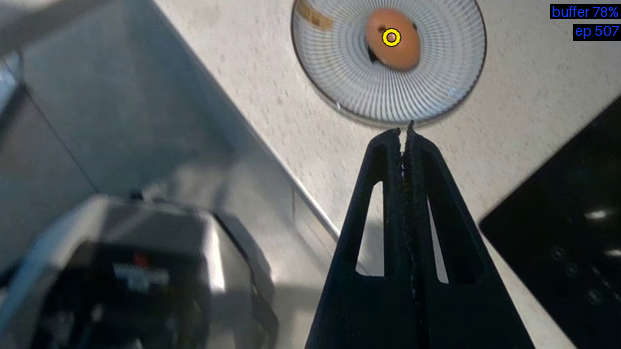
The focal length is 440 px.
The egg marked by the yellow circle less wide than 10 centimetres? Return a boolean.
true
